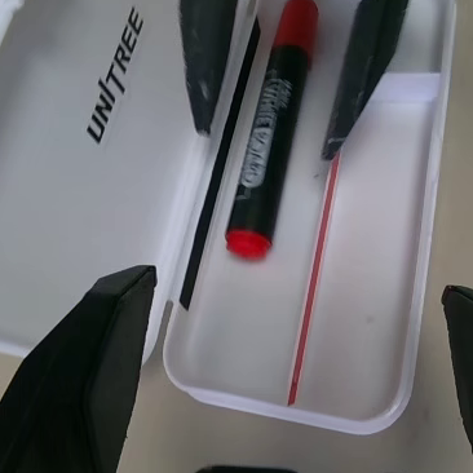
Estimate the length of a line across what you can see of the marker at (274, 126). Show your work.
Actual size: about 1.7 cm
Edge pixels: (254, 122), (294, 131)
Size in the image = sqrt((294 - 254)^2 + (131 - 122)^2) = 41 px
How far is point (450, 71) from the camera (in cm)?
20.4
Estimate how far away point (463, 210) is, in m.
0.187
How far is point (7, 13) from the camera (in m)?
0.139
